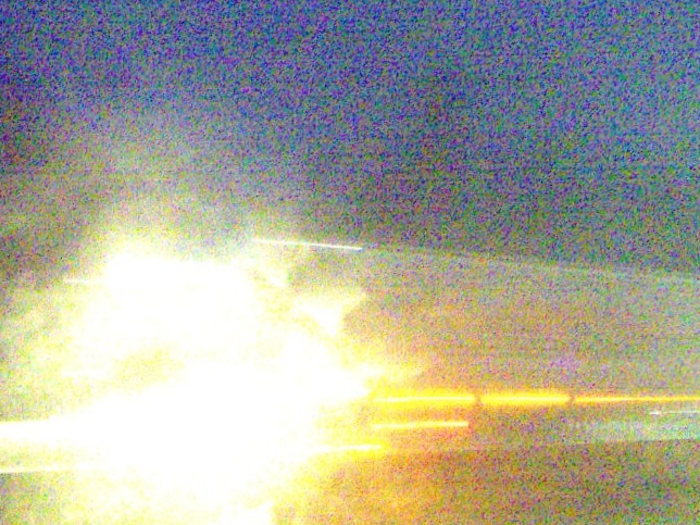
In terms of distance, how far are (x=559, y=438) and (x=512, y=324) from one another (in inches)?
654

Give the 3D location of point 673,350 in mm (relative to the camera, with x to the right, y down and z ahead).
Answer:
(7542, 2066, 27343)

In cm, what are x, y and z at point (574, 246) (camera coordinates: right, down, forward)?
(489, -31, 2541)

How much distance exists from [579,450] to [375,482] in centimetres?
196

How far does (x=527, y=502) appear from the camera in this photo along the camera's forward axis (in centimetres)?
500

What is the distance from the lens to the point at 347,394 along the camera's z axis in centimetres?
2111

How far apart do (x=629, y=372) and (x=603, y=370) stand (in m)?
0.94

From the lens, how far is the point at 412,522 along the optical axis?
4.11 meters

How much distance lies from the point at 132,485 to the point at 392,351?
16.6 m

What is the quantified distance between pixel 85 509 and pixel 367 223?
57.1 ft

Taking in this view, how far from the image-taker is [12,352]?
30.9 meters

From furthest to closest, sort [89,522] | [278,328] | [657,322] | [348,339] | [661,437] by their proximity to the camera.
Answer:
[657,322] > [348,339] > [278,328] > [661,437] > [89,522]

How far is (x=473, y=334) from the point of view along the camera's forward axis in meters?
22.9

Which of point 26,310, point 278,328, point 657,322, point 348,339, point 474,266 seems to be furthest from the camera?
point 26,310

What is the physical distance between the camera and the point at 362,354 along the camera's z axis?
69.6 ft

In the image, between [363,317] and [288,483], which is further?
[363,317]

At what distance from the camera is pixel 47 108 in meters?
31.0

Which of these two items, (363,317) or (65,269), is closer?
(363,317)

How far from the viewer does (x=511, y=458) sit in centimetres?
655

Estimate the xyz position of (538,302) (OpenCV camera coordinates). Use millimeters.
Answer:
(3962, 862, 24294)

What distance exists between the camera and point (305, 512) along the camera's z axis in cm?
426

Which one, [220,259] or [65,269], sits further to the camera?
[65,269]

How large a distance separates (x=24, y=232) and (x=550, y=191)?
36.9m
